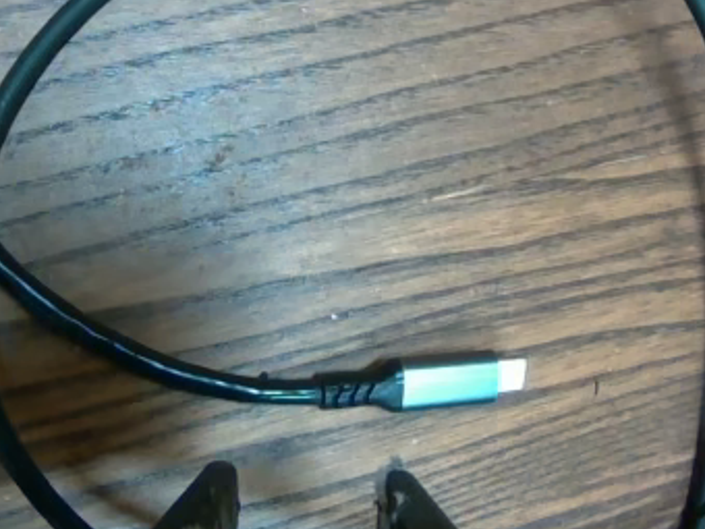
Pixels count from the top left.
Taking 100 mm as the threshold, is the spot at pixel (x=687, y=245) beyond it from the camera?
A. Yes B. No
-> A. Yes
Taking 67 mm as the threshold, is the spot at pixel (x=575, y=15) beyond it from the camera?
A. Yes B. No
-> A. Yes
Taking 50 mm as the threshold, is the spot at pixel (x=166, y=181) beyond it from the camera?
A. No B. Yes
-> B. Yes
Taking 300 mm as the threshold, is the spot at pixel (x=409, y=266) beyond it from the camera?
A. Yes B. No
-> B. No
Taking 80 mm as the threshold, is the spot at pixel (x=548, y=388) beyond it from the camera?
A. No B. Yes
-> B. Yes
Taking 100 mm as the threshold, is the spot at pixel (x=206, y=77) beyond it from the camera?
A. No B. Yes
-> B. Yes
